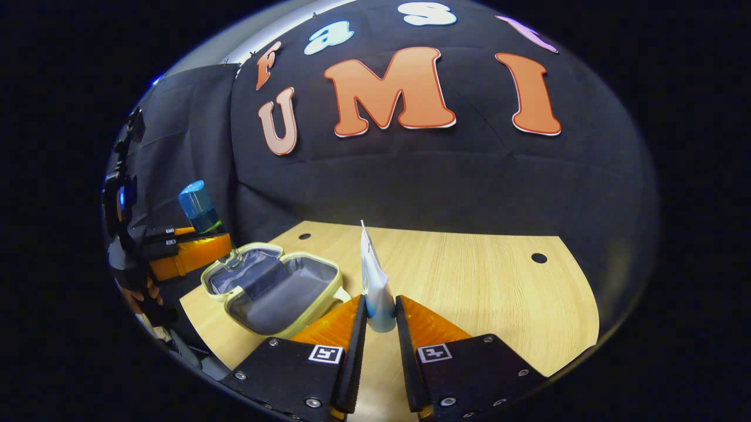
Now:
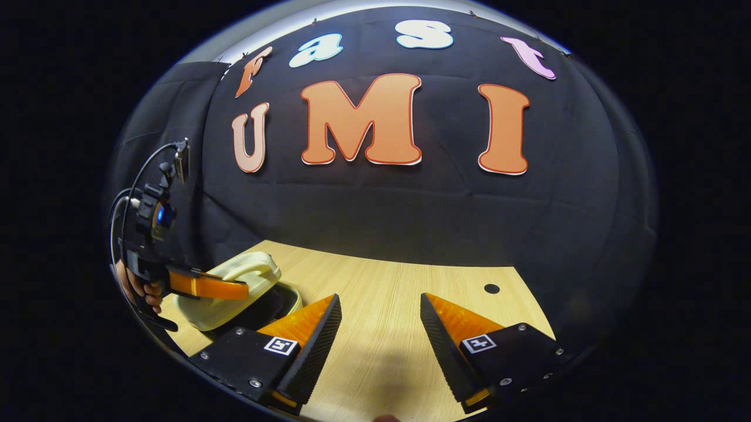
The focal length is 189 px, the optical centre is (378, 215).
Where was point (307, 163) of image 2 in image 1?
[340, 136]
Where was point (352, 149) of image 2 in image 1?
[385, 117]
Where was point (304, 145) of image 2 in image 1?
[335, 120]
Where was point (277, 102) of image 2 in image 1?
[301, 86]
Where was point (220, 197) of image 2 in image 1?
[255, 183]
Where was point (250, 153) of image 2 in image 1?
[281, 136]
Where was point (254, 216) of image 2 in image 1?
[292, 198]
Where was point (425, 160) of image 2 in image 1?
[459, 122]
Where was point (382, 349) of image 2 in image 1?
hidden
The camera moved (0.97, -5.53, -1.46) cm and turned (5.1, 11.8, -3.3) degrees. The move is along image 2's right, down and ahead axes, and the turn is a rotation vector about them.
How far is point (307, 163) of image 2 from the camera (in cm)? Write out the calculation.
Same point in image 1: (340, 136)
Lens distortion: too large to triangulate
Depth ≈ 53.3 cm
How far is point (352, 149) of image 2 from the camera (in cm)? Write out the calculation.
Same point in image 1: (385, 117)
Lens distortion: too large to triangulate
Depth ≈ 48.5 cm
